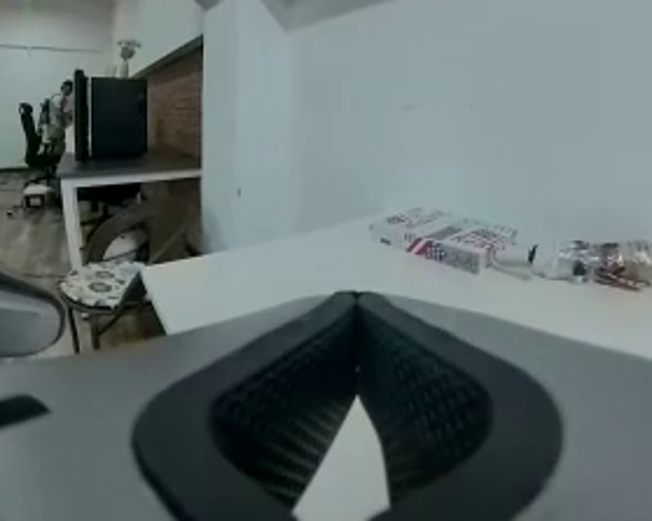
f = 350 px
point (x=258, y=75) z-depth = 1.10 m
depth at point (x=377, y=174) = 0.94 m
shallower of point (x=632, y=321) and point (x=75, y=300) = Point (x=632, y=321)
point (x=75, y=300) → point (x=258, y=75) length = 1.01 m
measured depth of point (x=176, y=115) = 2.51 m
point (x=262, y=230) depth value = 1.32 m
